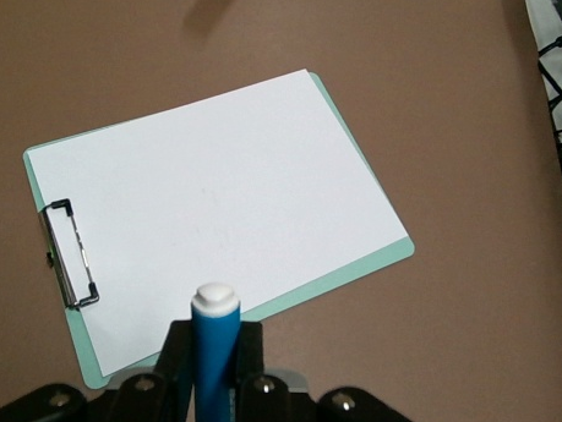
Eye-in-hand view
Query: Depth check: which is nearer the camera, the point at (56, 111) or the point at (495, 87)?
Result: point at (56, 111)
Query: What depth does the camera see the point at (214, 346) at in inches? Number only.
Result: 5.9
Query: The point at (348, 253) or the point at (354, 87), which one's closer?
Result: point at (348, 253)
Query: Compute the norm of the vector from the point at (214, 346) to the point at (56, 111). Give it in inches. Number only.
Result: 14.7
Query: Calculate the distance from the point at (495, 87) to the point at (354, 87). Give it in inches. Number only.
Result: 6.9
Query: Which would the camera see as farther away: the point at (92, 17) or the point at (11, 153)?
Result: point at (92, 17)
Query: Measure how far the point at (11, 153) and the point at (92, 17) are from each other. Give it in inches. Number only.
Result: 7.0
